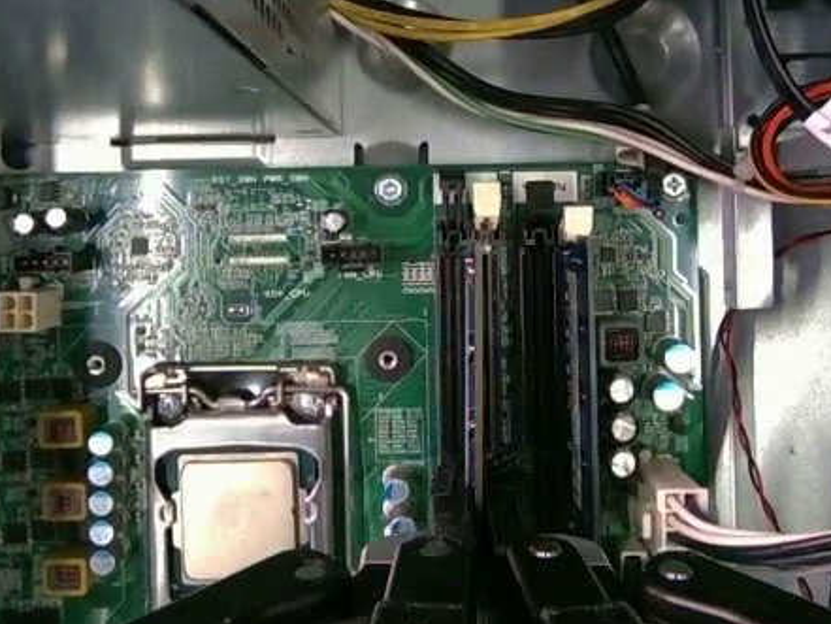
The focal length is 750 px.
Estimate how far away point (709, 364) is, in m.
0.20
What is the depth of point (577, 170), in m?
0.19
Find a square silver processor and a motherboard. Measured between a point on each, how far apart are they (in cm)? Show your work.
Square silver processor: at (236, 496), depth ≈ 18.4 cm
Motherboard: at (123, 387), depth ≈ 19.0 cm
Offset in the image plane ≈ 4.0 cm
Depth offset = 19.0 - 18.4 = 0.6 cm
Total distance = sqrt(offset in the image plane^2 + depth offset^2) = sqrt(4.0^2 + 0.6^2) = 4.0 cm
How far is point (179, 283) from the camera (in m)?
0.19
